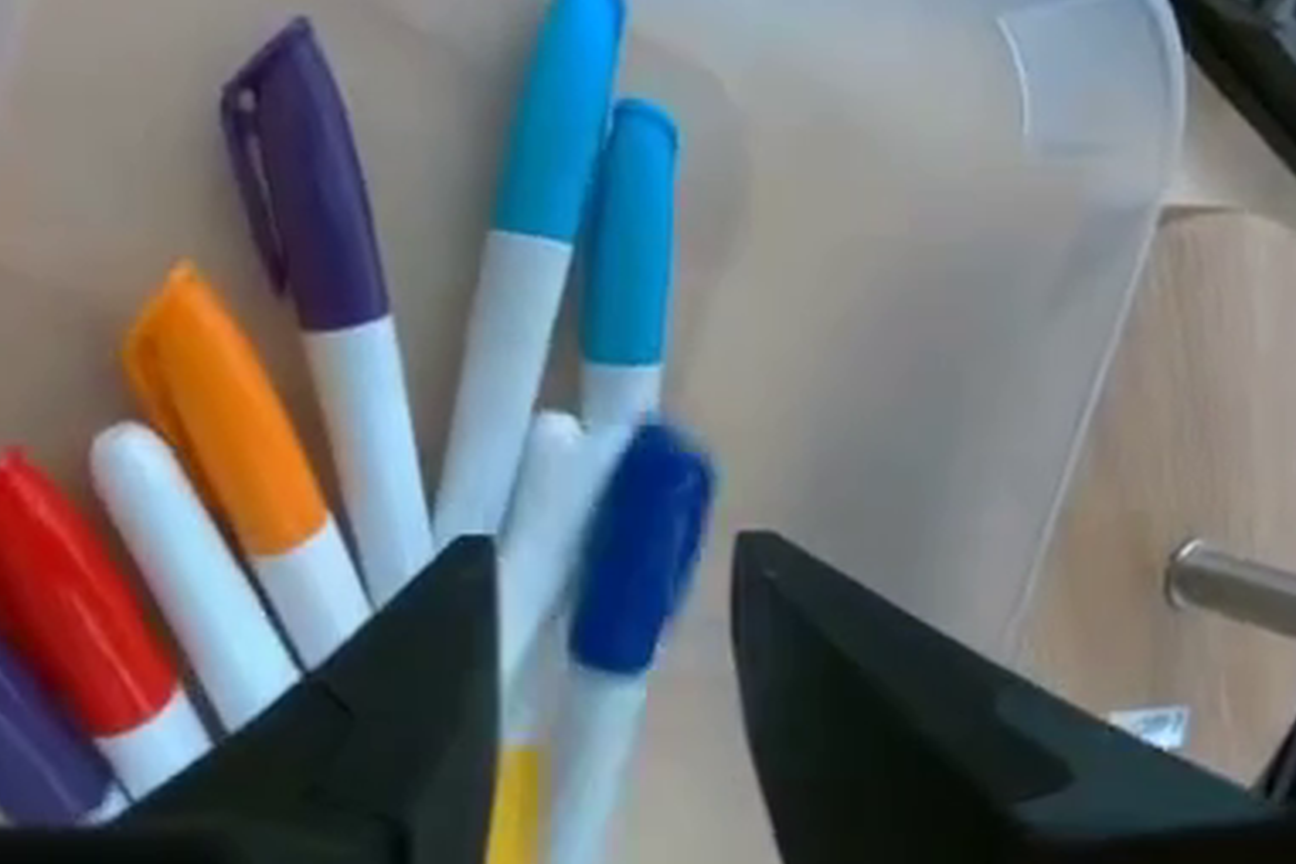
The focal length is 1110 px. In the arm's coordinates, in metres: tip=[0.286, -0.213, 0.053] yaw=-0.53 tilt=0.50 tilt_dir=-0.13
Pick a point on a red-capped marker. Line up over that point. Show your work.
Red-capped marker: at (35, 562)
Going straight down, the gripper lands at: (440, 482)
Error right in the picture ≈ -0.053 m
Error up in the picture ≈ -0.004 m
Picture right, in the arm's axes = (cos(yaw), sin(yaw)) = (cos(-0.53), sin(-0.53)) = (0.863, -0.506)
Picture up, in the arm's axes = (-sin(yaw), cos(yaw)) = (0.506, 0.863)
Move = error right × picture right + error up × picture up = -0.053 × (0.863, -0.506) + (-0.004) × (0.506, 0.863) = (-0.048, 0.023) m
Target = tip + move = (0.286, -0.213) + (-0.048, 0.023) = (0.238, -0.190) m
Length of the move = √((-0.048)² + 0.023²) = 0.053 m
Lined up to begin with (within 0.02 m)? 0.053 ≥ 0.02, so no
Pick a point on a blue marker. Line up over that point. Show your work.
Blue marker: at (630, 229)
Going straight down, the gripper lands at: (440, 482)
Error right in the picture ≈ 0.029 m
Error up in the picture ≈ 0.036 m
Picture right, in the arm's axes = (cos(yaw), sin(yaw)) = (cos(-0.53), sin(-0.53)) = (0.863, -0.506)
Picture up, in the arm's axes = (-sin(yaw), cos(yaw)) = (0.506, 0.863)
Move = error right × picture right + error up × picture up = 0.029 × (0.863, -0.506) + 0.036 × (0.506, 0.863) = (0.043, 0.016) m
Target = tip + move = (0.286, -0.213) + (0.043, 0.016) = (0.329, -0.197) m
Length of the move = √(0.043² + 0.016²) = 0.046 m
Lined up to begin with (within 0.02 m)? 0.046 ≥ 0.02, so no
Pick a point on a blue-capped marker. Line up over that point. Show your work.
Blue-capped marker: at (556, 137)
Going straight down, the gripper lands at: (440, 482)
Error right in the picture ≈ 0.017 m
Error up in the picture ≈ 0.048 m
Picture right, in the arm's axes = (cos(yaw), sin(yaw)) = (cos(-0.53), sin(-0.53)) = (0.863, -0.506)
Picture up, in the arm's axes = (-sin(yaw), cos(yaw)) = (0.506, 0.863)
Move = error right × picture right + error up × picture up = 0.017 × (0.863, -0.506) + 0.048 × (0.506, 0.863) = (0.039, 0.033) m
Target = tip + move = (0.286, -0.213) + (0.039, 0.033) = (0.325, -0.180) m
Length of the move = √(0.039² + 0.033²) = 0.051 m
Lined up to begin with (within 0.02 m)? 0.051 ≥ 0.02, so no
